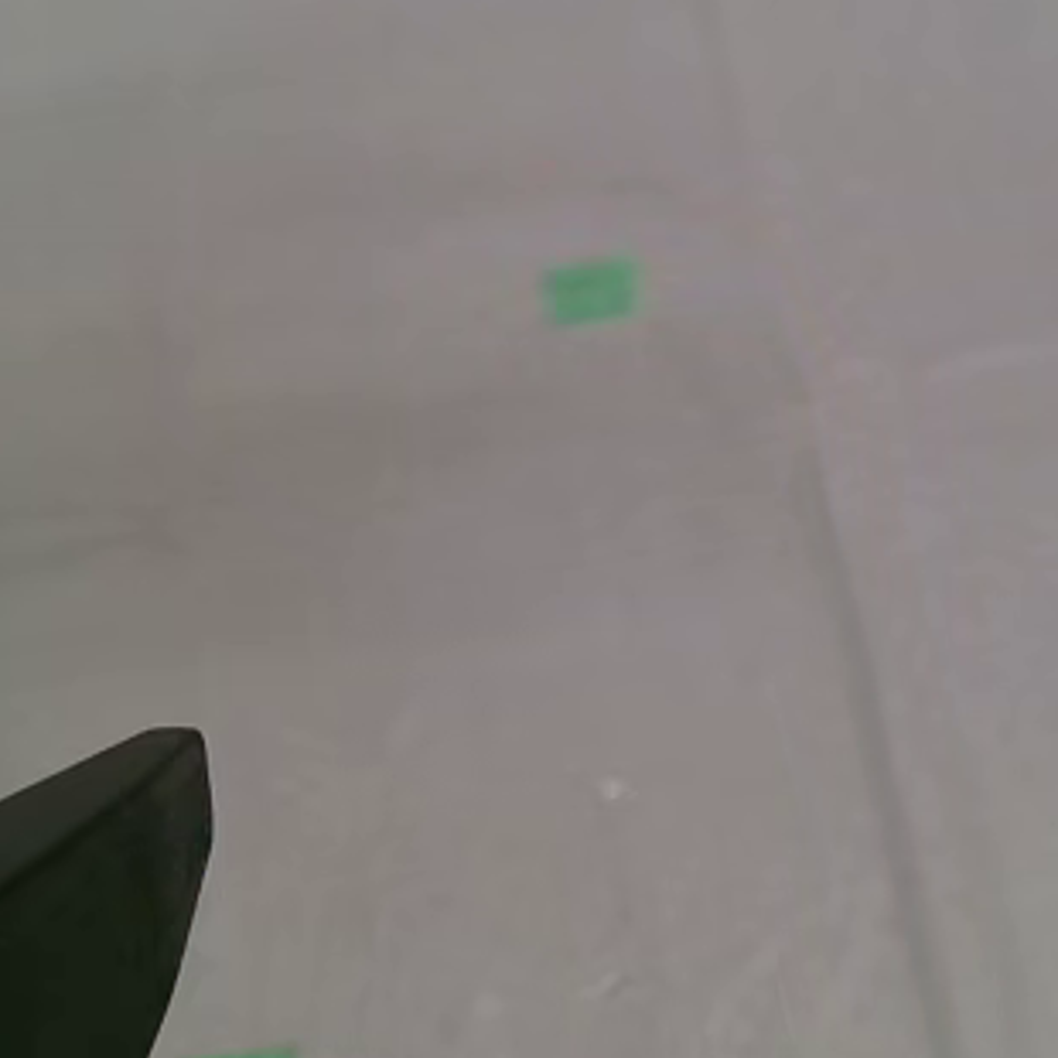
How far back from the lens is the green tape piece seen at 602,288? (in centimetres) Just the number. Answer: 40
